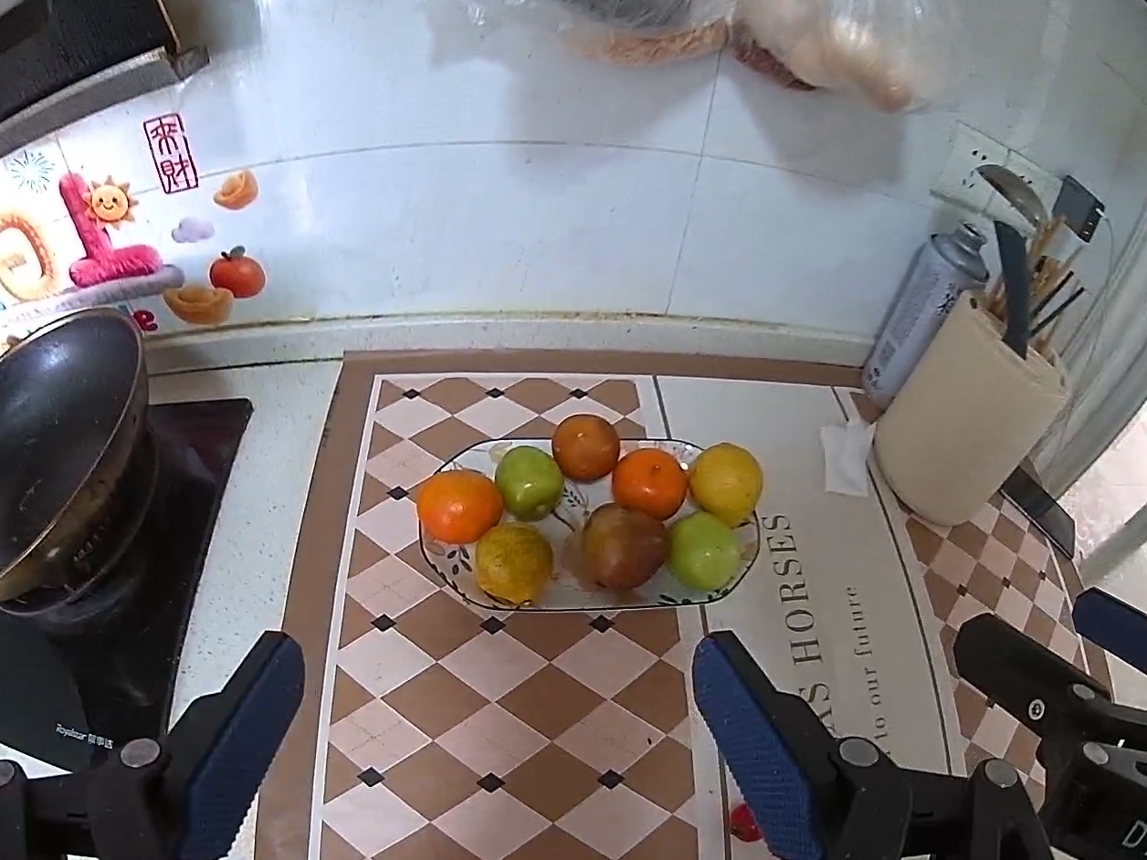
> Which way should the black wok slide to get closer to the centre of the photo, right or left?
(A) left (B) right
B
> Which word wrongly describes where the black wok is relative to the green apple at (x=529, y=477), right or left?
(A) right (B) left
A
